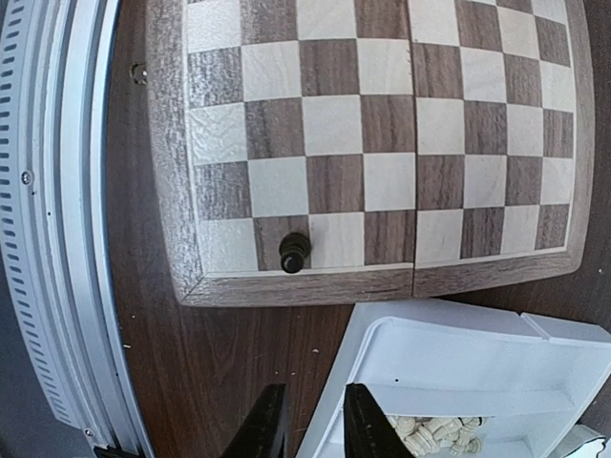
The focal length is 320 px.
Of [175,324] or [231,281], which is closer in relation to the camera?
[231,281]

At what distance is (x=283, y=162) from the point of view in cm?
16.3

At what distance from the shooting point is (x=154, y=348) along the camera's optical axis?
22.2cm

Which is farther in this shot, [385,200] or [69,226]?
[69,226]

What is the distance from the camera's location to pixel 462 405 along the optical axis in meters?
0.214

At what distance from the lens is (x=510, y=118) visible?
0.512ft

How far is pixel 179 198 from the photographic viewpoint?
16.7 cm

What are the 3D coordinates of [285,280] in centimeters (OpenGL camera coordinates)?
(-1.4, -3.0, -17.9)

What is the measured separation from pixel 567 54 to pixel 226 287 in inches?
10.41

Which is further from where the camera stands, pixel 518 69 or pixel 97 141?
pixel 97 141

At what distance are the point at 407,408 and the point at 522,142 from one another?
7.78 inches

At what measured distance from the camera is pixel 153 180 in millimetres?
188

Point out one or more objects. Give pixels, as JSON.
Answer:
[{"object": "white tray", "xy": [458, 334]}]

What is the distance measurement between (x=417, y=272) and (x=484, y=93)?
0.110m

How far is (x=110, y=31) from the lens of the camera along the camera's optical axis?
0.160 metres

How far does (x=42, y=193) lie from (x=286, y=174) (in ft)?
0.625

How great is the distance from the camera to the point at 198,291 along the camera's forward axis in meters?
0.181

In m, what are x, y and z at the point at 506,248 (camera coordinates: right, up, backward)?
(0.123, -0.014, -0.177)
